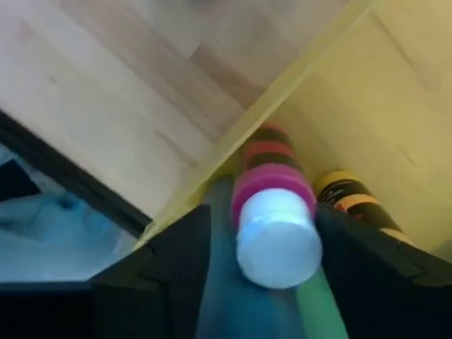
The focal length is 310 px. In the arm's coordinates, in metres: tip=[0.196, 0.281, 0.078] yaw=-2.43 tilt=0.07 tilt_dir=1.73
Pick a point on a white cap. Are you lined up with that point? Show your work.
White cap: at (272, 221)
Where the gripper would land: (270, 219)
Gap right in the picture ≈ 0.000 m
Gap up in the picture ≈ 0.008 m
Picture right, in the arm's axes = (cos(yaw), sin(yaw)) = (cos(-2.43), sin(-2.43)) = (-0.757, -0.653)
Picture up, in the arm's axes = (-sin(yaw), cos(yaw)) = (0.653, -0.757)
Move = gap right * picture right + gap up * picture up = 0.000 * (-0.757, -0.653) + 0.008 * (0.653, -0.757) = (0.005, -0.006) m
New position = tip + move = (0.196, 0.281) + (0.005, -0.006) = (0.201, 0.275) m
Length of the move = sqrt(0.005^2 + (-0.006)^2) = 0.008 m
Lined up (within 0.02 m)? 0.008 < 0.02, so yes
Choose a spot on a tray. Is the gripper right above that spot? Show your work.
Tray: at (430, 113)
Where the gripper would land: (270, 219)
Gap right in the picture ≈ 0.099 m
Gap up in the picture ≈ 0.017 m
Picture right, in the arm's axes = (cos(yaw), sin(yaw)) = (cos(-2.43), sin(-2.43)) = (-0.757, -0.653)
Picture up, in the arm's axes = (-sin(yaw), cos(yaw)) = (0.653, -0.757)
Move = gap right * picture right + gap up * picture up = 0.099 * (-0.757, -0.653) + 0.017 * (0.653, -0.757) = (-0.064, -0.078) m
New position = tip + move = (0.196, 0.281) + (-0.064, -0.078) = (0.132, 0.203) m
Length of the move = sqrt((-0.064)^2 + (-0.078)^2) = 0.101 m
Lined up (within 0.02 m)? 0.101 >= 0.02, so no
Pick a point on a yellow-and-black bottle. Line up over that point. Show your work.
Yellow-and-black bottle: at (355, 201)
Where the gripper would land: (270, 219)
Gap right in the picture ≈ 0.047 m
Gap up in the picture ≈ -0.019 m (measured in the arm's xy plane; from this camera angle, the point appears above the landing spot)
Picture right, in the arm's axes = (cos(yaw), sin(yaw)) = (cos(-2.43), sin(-2.43)) = (-0.757, -0.653)
Picture up, in the arm's axes = (-sin(yaw), cos(yaw)) = (0.653, -0.757)
Move = gap right * picture right + gap up * picture up = 0.047 * (-0.757, -0.653) + (-0.019) * (0.653, -0.757) = (-0.048, -0.016) m
New position = tip + move = (0.196, 0.281) + (-0.048, -0.016) = (0.148, 0.265) m
Length of the move = sqrt((-0.048)^2 + (-0.016)^2) = 0.051 m
Lined up before the move (within 0.02 m)? 0.051 >= 0.02, so no
